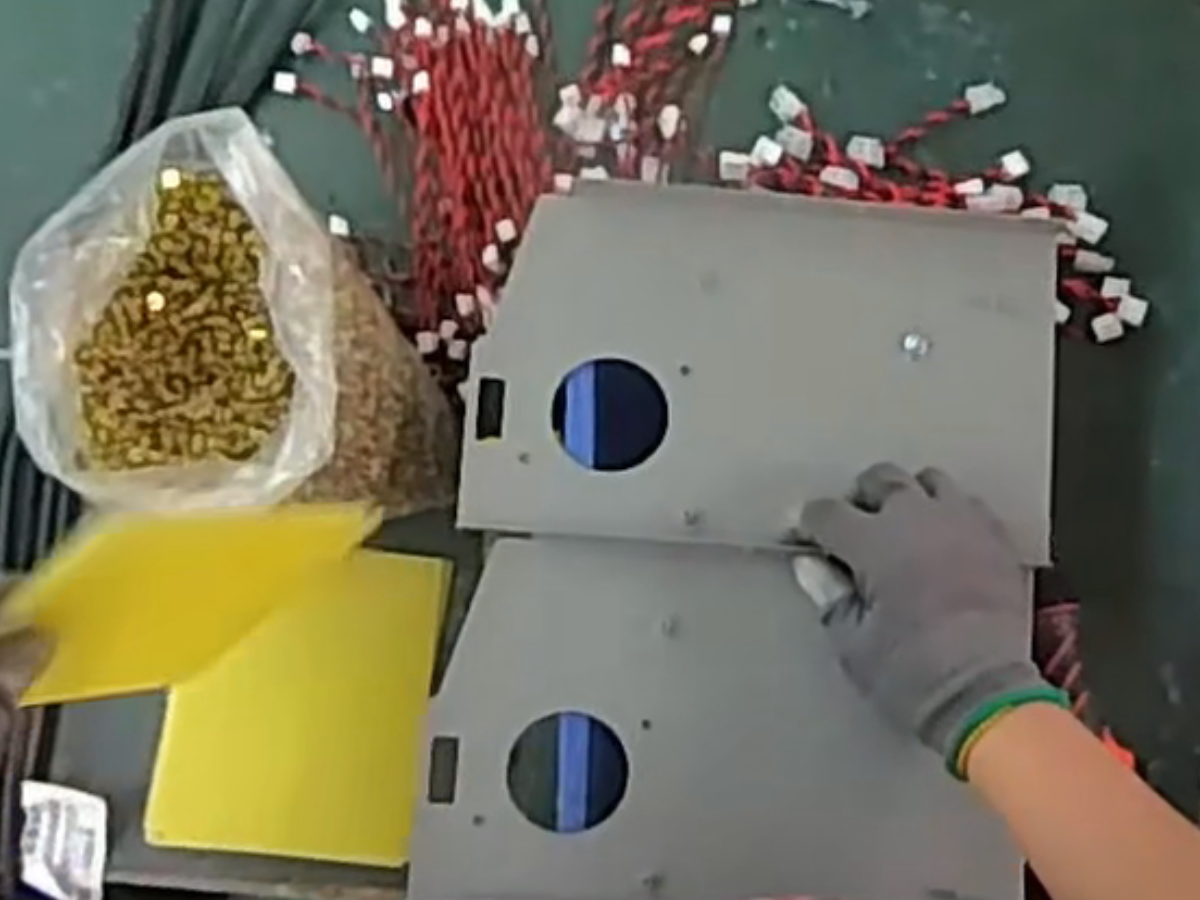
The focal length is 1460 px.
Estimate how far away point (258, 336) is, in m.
0.605
